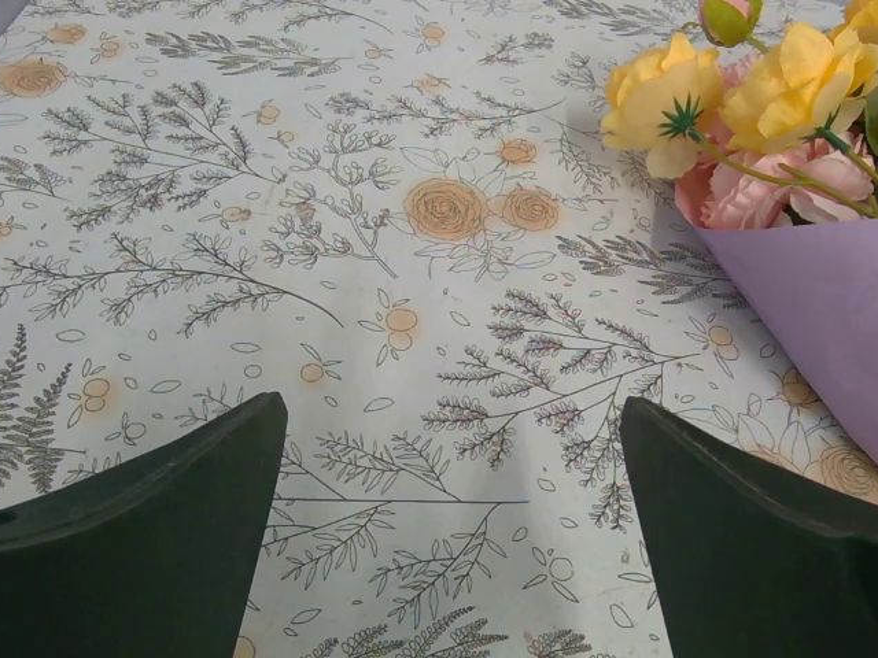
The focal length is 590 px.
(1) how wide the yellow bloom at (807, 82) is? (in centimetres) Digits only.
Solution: 5.9
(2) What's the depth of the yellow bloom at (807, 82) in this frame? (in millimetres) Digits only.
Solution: 220
